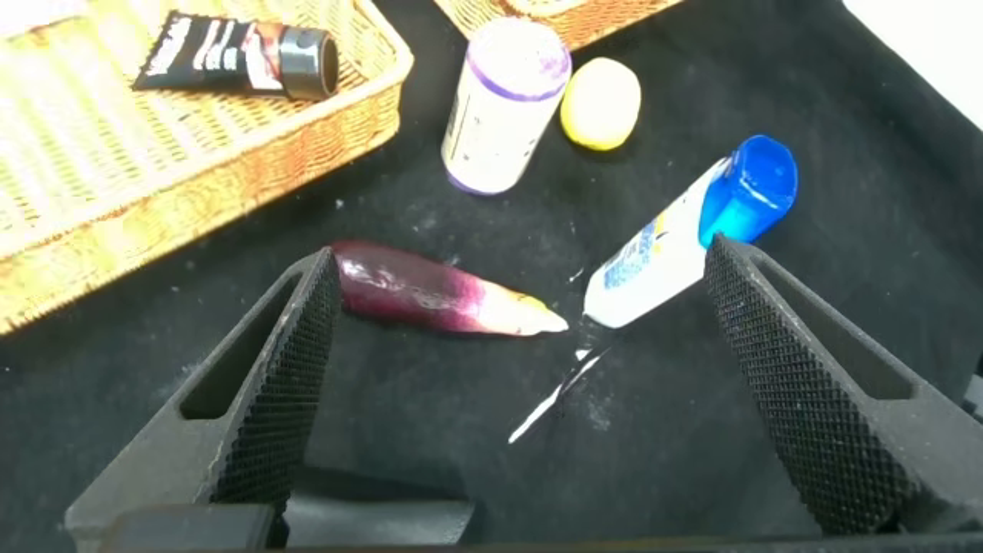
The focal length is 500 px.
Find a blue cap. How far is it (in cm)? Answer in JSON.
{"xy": [748, 200], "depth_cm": 22.8}
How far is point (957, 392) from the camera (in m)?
0.422
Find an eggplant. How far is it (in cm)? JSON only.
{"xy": [404, 289], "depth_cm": 30.1}
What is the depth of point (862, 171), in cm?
51.4
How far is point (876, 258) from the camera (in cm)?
46.7
